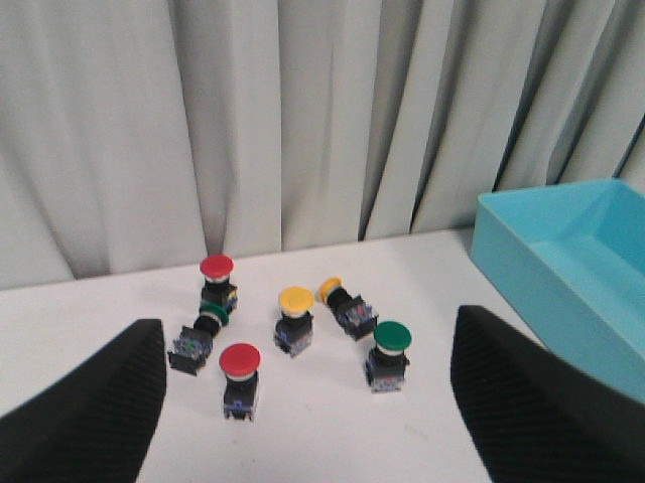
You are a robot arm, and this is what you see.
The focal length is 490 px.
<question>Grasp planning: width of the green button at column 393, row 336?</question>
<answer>To fit around the green button at column 393, row 336, the fingers should spread 3.7 cm.</answer>
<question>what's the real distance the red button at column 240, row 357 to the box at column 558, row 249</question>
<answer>As the crow flies, the red button at column 240, row 357 to the box at column 558, row 249 is 51.7 cm.</answer>
